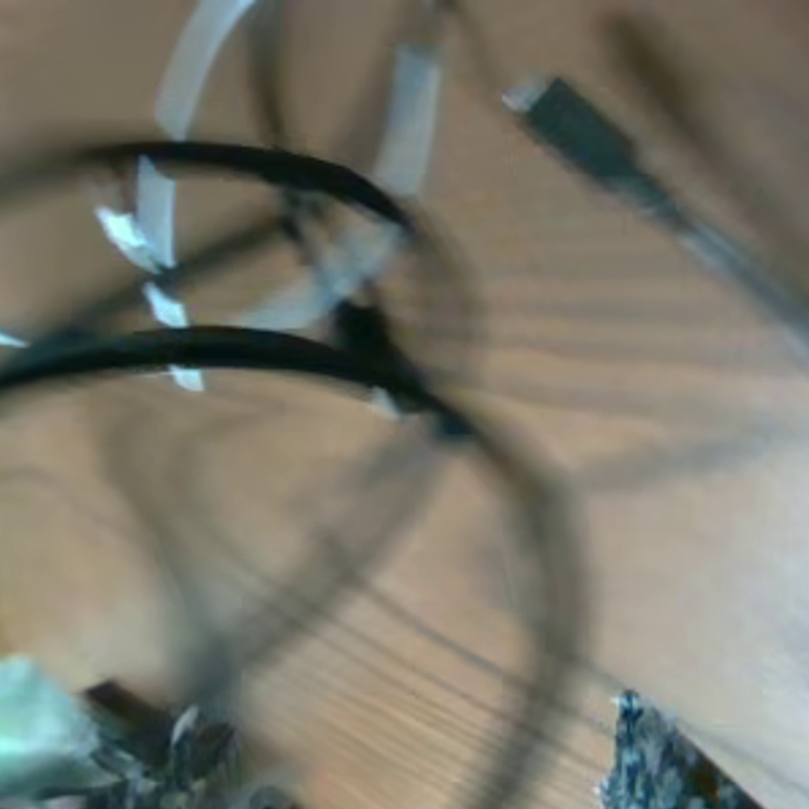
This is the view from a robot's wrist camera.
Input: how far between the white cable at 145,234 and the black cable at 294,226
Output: 4.5 inches
